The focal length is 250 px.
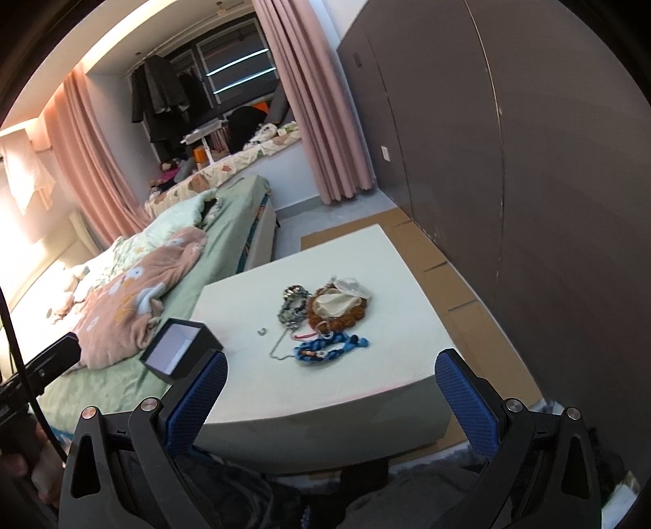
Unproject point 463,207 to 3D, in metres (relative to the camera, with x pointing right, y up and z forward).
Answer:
(0.451, 0.243, 0.733)

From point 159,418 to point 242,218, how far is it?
108.9 centimetres

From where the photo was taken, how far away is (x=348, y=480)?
1.466ft

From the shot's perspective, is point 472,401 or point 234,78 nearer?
point 472,401

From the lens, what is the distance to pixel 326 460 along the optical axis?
403 mm

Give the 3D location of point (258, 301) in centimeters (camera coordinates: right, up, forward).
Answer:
(-13.1, -4.0, 44.9)

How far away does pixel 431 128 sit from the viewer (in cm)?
71.6

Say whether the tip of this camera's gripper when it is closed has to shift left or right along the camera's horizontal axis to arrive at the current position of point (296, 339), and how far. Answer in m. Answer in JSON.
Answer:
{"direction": "left", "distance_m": 0.047}

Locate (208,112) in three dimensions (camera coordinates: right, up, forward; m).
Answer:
(-1.313, 1.835, 2.055)

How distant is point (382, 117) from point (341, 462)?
1.450 m

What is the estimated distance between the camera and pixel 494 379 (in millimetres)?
569

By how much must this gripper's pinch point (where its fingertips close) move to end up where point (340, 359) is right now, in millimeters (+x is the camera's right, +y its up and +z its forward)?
(13, -61, 169)

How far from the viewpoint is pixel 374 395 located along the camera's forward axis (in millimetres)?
244

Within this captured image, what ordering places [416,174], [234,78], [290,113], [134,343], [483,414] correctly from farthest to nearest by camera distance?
[234,78]
[290,113]
[416,174]
[134,343]
[483,414]

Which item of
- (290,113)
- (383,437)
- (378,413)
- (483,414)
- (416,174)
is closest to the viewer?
(483,414)

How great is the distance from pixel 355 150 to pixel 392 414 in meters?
1.715

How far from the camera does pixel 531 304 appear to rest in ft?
1.623

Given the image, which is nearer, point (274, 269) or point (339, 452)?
point (339, 452)

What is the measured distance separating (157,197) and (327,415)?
227.1cm

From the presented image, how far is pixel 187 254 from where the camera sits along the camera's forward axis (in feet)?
2.496

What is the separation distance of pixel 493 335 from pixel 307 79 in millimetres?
1717

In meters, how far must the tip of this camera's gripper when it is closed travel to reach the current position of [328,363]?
0.182

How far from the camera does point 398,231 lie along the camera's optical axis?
51.53 inches

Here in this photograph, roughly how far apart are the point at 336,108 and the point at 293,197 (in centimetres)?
76.9

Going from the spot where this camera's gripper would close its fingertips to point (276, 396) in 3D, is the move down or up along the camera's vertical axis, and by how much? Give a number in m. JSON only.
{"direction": "down", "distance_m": 0.107}

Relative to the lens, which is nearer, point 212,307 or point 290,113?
point 212,307

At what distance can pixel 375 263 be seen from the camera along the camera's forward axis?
42.2 cm
